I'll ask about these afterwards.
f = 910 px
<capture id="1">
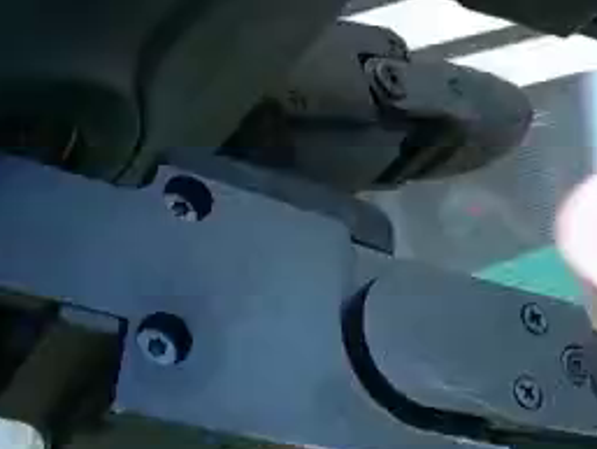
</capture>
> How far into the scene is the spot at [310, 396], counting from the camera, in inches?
3.0
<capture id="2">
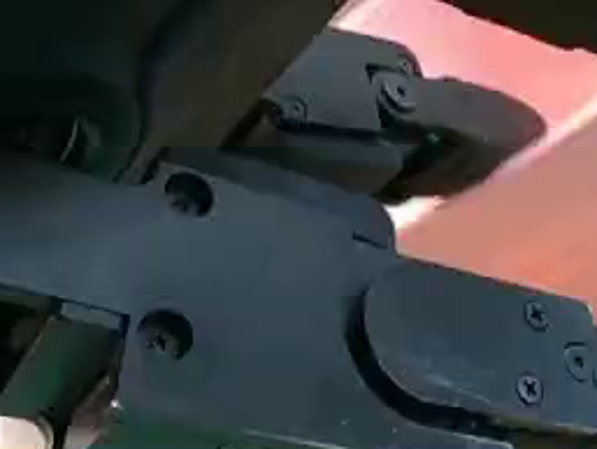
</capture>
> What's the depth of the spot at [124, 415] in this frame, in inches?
2.7
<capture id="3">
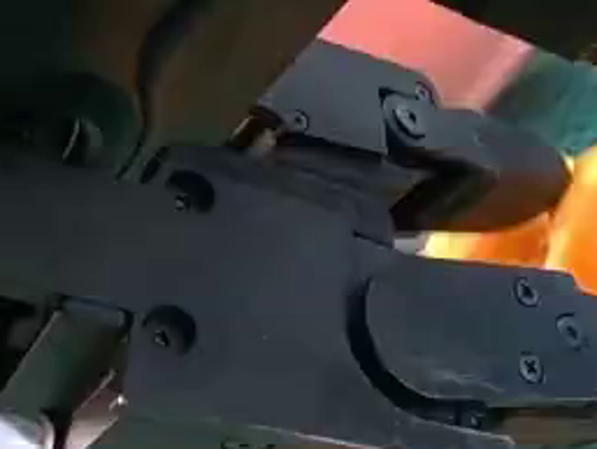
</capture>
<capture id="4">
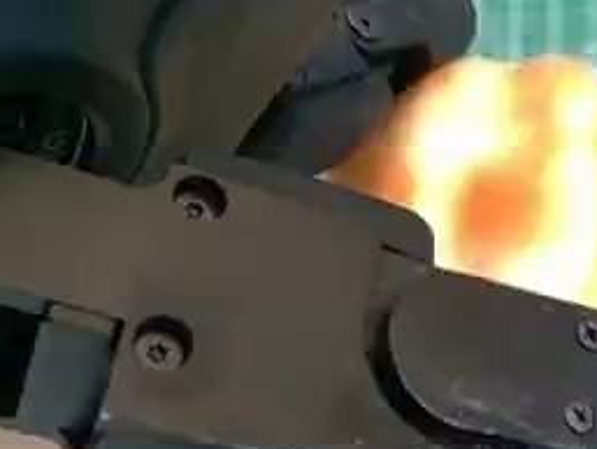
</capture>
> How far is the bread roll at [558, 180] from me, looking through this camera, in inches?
5.5
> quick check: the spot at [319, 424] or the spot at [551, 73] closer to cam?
spot at [319, 424]
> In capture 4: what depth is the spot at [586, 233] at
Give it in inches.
5.3
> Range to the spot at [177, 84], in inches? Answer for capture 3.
2.9
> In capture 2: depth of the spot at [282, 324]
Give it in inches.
3.0
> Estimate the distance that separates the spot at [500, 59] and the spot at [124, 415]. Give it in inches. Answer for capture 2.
10.8
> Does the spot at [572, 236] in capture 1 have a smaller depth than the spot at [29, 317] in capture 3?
Nope.
